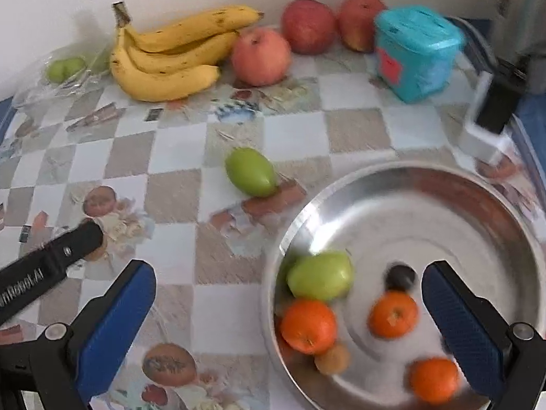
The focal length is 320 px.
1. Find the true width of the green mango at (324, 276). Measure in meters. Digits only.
0.051
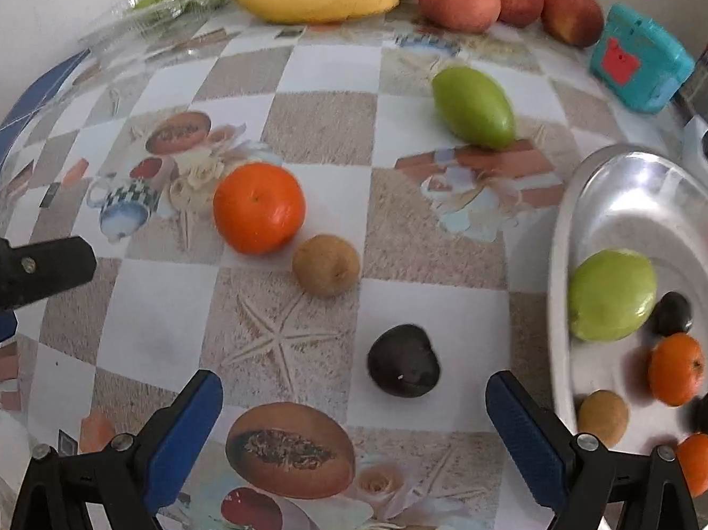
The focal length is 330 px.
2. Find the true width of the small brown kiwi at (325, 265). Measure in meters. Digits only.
0.025
